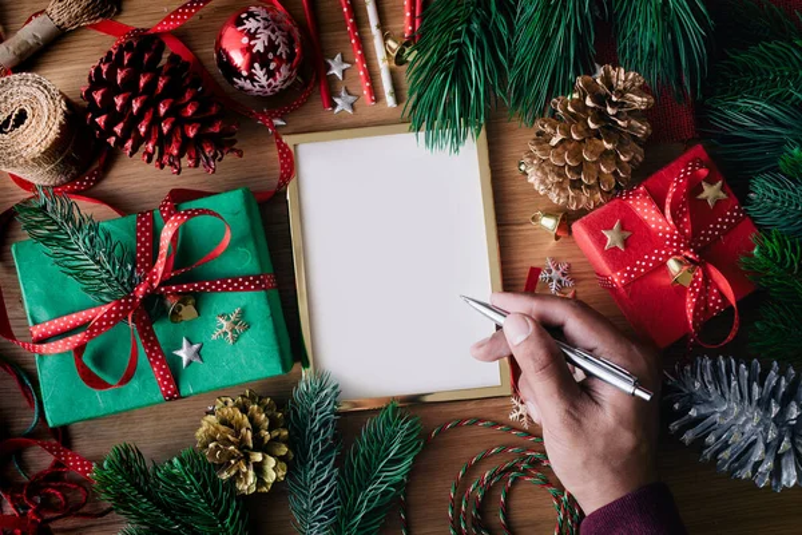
What's the real length of the silver pen located at (x=578, y=356), longest dimension? (in centimeters) Return JSON.
=> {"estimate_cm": 13.4}
Would you mind estimating how wide the blank white card located at (x=394, y=262) is? (in centimeters) Return JSON.
=> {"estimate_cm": 13.7}
Am I right that the red gift box located at (x=671, y=237) is wider than 7 cm? Return JSON.
=> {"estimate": true}
In this image, is the green gift box located at (x=170, y=336) narrower than 37 cm? Return JSON.
=> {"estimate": true}
What does the silver pen located at (x=578, y=356) measure across? (in centimeters) Return JSON.
=> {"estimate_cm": 1.0}
